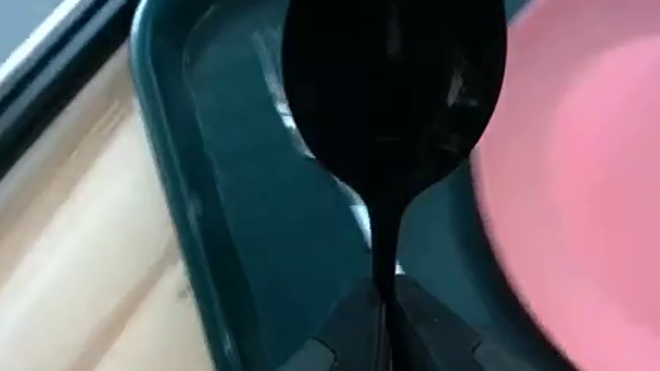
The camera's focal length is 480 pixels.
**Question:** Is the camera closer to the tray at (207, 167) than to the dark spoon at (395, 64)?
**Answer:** no

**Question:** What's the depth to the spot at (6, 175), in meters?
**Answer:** 0.238

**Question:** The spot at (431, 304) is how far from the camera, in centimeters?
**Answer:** 8.7

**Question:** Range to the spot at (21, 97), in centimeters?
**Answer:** 23.8

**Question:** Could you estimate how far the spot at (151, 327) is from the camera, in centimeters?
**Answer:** 21.4

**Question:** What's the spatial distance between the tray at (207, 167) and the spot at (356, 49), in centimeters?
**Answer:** 15.7

